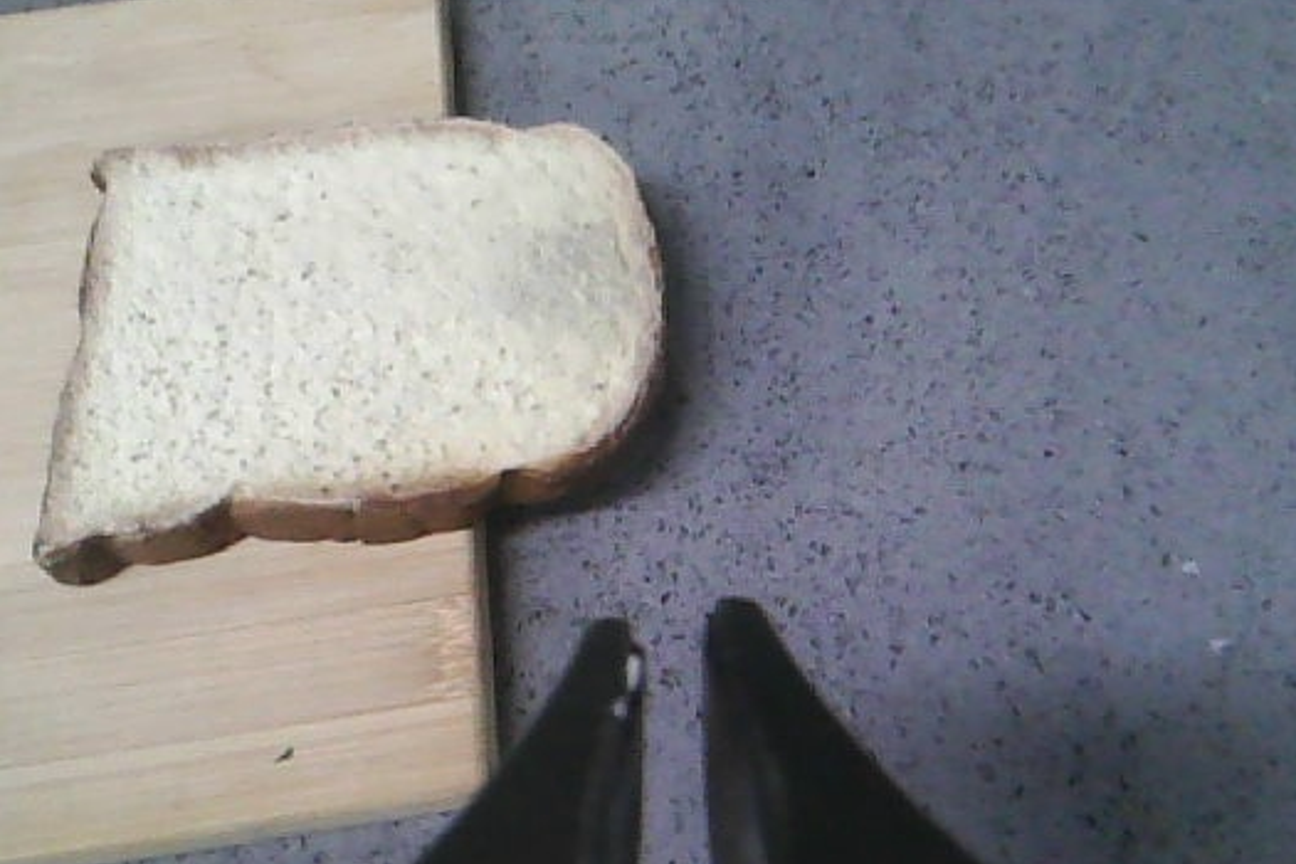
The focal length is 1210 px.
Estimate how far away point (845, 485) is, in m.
0.294
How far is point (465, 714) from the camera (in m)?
0.256
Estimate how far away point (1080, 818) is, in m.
0.255
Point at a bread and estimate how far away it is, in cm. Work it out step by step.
Pixel: (351, 336)
Edges: (70, 370), (665, 314)
Apparent size = sqrt((665 - 70)^2 + (370 - 314)^2) = 598 px
Actual size: about 13.8 cm
Depth = focal length * actual size / apparent size = 1210 * 13.8 / 598 = 27.9 cm
